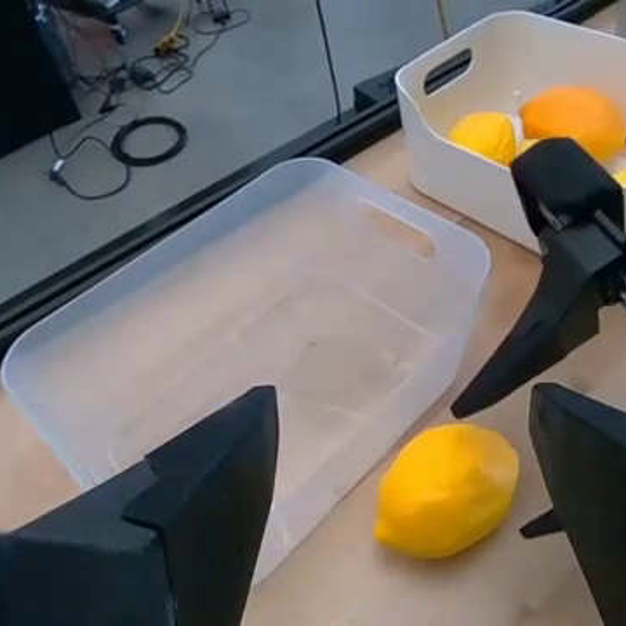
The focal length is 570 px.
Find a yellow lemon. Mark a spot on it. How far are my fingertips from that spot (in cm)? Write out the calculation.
Where the fingertips would meet: at (401, 417), depth ≈ 11.0 cm
Yellow lemon: at (451, 479), depth ≈ 23.4 cm
Ahead = object depth − fingertip depth = 23.4 − 11.0 = 12.4 cm
Right of the fingertips ≈ 3.2 cm
Down from the fingertips ≈ 4.8 cm
Straight-line distance = √(ahead² + right² + down²) = √(12.4² + 3.2² + 4.8²) = 13.7 cm
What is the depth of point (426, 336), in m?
0.332
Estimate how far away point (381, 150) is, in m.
0.457
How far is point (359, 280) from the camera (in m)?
0.365
